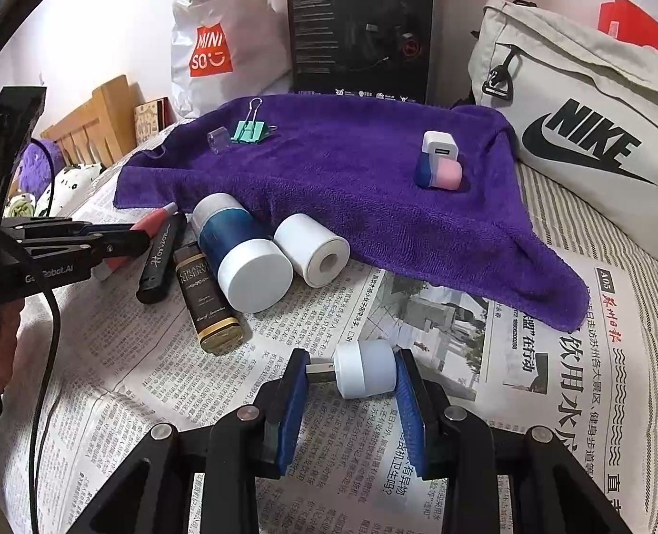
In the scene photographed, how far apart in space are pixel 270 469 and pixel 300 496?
0.130 feet

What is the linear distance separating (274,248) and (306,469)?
3.81 inches

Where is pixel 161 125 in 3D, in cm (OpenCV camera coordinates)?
(-48.8, -41.0, 67.6)

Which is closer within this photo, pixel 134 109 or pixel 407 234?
pixel 407 234

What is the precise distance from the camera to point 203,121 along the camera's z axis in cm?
30.0

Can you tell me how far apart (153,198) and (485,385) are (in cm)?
27.8

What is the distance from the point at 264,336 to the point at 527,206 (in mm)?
226

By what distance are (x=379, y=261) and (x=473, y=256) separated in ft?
0.169

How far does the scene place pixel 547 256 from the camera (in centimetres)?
11.3

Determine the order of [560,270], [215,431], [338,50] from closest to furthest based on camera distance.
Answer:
[215,431], [560,270], [338,50]

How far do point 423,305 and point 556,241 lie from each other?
130mm

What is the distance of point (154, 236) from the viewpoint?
20.0 cm

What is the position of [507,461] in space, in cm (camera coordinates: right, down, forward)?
(4.7, 5.2, 5.5)

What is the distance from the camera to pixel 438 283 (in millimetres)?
152

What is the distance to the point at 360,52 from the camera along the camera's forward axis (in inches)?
12.94

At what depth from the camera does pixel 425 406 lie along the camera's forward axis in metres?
0.076

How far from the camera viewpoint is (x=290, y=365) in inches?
4.02

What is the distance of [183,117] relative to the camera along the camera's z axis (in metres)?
0.457

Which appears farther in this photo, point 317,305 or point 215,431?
point 317,305

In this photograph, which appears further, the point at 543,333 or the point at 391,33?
the point at 391,33

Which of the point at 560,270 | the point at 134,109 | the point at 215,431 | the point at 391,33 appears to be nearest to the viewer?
the point at 215,431

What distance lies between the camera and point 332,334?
137 mm

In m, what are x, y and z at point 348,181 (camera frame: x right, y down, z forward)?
(0.014, -0.067, 0.223)
